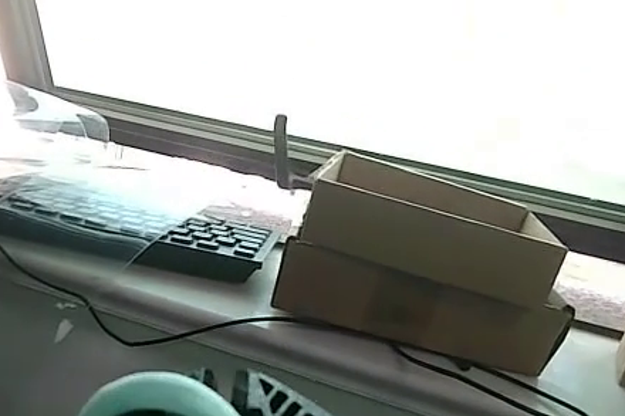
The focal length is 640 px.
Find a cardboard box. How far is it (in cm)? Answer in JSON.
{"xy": [450, 234], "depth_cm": 33.8}
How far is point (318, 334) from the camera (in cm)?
36.7
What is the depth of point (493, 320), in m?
0.351
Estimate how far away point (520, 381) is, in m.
0.353
